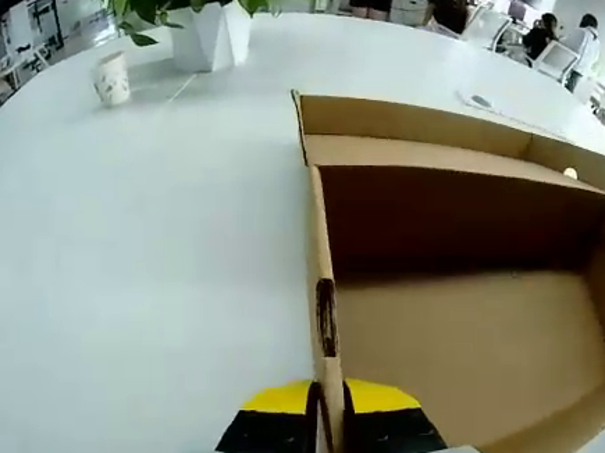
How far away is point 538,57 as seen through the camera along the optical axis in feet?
5.959

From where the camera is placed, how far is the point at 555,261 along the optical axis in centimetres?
19.5

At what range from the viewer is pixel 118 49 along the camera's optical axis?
2.224 ft

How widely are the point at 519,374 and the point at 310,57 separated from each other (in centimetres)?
54.8

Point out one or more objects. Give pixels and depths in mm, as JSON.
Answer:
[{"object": "paper cup", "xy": [113, 77], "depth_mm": 346}, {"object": "brown cardboard shoe box", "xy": [474, 338], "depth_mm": 162}, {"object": "white table", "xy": [127, 254], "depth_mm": 213}]

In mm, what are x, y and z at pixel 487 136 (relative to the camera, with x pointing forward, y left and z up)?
(268, -200, 105)

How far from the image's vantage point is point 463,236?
179 millimetres

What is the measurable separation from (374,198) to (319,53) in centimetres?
46.3

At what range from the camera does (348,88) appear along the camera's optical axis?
393mm

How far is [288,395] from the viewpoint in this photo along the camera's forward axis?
9.2 cm

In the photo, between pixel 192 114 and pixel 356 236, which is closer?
pixel 356 236

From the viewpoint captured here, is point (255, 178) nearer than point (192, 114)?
Yes

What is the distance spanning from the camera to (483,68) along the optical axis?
1.862 feet

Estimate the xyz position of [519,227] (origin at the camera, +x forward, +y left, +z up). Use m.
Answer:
(0.169, -0.155, 0.003)

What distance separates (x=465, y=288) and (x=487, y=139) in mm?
188

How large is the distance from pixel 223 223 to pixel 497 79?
69.8 centimetres

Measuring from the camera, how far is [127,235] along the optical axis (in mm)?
225
